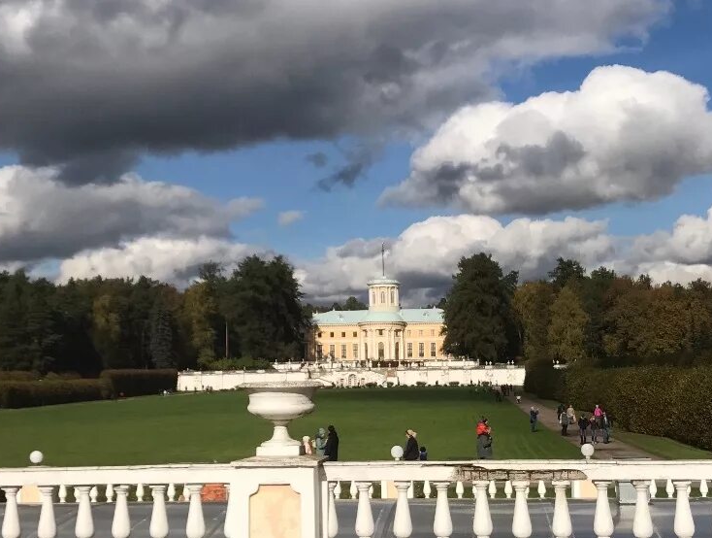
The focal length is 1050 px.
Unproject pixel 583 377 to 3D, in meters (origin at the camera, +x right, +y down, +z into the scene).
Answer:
(12.86, 6.12, 59.34)

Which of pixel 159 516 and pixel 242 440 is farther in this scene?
pixel 242 440

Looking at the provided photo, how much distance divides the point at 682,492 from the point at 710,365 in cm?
3297

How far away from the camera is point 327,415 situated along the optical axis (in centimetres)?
5848

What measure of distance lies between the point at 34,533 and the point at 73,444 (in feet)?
94.4

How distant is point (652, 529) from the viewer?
8.01 meters

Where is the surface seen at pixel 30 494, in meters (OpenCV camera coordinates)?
(-6.29, 4.36, 20.31)

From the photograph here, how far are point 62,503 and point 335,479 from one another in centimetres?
1129

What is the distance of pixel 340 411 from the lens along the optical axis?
61833 millimetres

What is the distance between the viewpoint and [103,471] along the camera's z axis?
899cm

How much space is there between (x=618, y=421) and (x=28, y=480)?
43130 mm

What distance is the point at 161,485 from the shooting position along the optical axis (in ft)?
29.7

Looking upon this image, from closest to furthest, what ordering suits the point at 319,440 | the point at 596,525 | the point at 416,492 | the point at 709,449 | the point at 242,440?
1. the point at 596,525
2. the point at 416,492
3. the point at 319,440
4. the point at 709,449
5. the point at 242,440

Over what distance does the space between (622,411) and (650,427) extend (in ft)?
16.6

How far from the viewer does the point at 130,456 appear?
118ft

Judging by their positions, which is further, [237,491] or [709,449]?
[709,449]

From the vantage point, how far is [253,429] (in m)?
47.9

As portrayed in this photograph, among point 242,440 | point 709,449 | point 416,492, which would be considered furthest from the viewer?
point 242,440

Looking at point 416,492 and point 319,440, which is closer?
point 416,492

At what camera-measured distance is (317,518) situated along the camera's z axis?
8243mm

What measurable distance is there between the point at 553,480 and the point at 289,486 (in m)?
2.32

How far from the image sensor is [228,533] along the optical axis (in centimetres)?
826

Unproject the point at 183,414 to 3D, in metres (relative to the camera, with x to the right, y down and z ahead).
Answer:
(-10.19, 8.59, 62.13)
